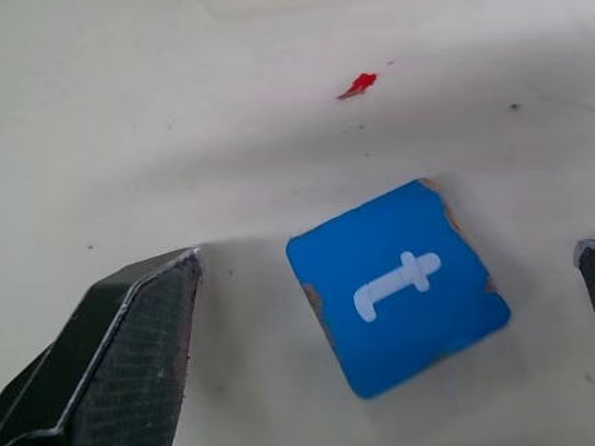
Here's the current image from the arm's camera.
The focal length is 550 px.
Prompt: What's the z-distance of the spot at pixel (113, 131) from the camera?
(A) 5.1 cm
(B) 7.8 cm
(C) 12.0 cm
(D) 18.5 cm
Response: C

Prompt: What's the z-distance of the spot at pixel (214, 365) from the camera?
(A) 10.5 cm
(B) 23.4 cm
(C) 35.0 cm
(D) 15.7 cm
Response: A

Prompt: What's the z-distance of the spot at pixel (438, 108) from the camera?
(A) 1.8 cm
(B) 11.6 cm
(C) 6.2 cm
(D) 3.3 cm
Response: B

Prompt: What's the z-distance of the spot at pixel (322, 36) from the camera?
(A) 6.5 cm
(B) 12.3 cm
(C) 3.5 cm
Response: B

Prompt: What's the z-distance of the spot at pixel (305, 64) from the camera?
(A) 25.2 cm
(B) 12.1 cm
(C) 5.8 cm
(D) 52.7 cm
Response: B

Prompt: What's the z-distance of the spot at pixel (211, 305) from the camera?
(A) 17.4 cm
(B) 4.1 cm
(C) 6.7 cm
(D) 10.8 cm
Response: D

